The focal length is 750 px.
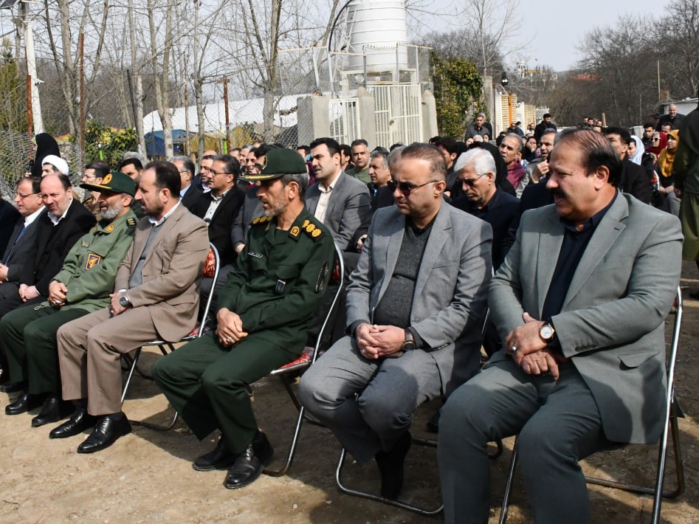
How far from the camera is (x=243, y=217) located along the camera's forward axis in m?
6.37

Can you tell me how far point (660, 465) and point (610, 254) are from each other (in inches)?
33.2

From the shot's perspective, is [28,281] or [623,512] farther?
[28,281]

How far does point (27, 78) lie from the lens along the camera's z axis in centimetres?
1026

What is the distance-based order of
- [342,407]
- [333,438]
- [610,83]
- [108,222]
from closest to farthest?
[342,407] < [333,438] < [108,222] < [610,83]

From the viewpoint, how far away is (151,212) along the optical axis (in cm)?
506

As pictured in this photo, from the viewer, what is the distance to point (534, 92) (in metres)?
57.6

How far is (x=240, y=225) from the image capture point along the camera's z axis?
638 centimetres

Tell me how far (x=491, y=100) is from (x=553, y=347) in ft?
82.6

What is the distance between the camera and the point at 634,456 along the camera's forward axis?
3979 mm

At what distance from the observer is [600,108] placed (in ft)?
163

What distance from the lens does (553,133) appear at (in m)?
7.74

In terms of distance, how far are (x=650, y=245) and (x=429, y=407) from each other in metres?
2.25

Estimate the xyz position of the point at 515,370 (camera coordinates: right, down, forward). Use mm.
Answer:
(708, 465, 3239)

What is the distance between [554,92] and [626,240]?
5573 cm

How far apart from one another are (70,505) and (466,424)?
7.26 feet

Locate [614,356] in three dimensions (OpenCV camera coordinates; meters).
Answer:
(1.06, 0.38, 3.04)

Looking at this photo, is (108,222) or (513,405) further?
(108,222)

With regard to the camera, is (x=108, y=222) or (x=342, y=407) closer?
(x=342, y=407)

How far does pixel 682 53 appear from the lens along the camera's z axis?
45575 millimetres

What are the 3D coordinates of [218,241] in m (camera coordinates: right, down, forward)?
(-1.15, -0.18, 6.47)

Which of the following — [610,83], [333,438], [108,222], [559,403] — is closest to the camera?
[559,403]

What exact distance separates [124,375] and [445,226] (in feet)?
11.2
